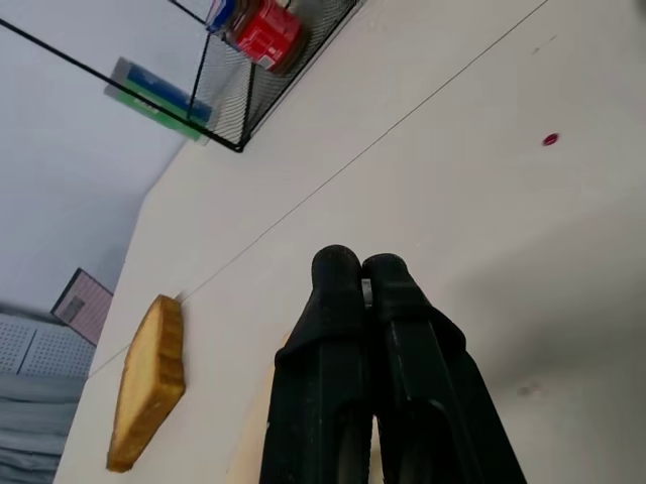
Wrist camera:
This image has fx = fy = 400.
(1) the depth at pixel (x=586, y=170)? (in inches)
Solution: 5.0in
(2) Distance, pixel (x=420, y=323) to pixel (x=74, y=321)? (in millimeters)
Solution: 1376mm
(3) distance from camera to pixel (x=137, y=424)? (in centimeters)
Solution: 32.4cm
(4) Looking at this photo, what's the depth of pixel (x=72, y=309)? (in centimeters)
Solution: 115.0cm
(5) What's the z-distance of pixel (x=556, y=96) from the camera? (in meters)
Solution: 0.146m
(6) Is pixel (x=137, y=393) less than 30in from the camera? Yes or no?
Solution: Yes
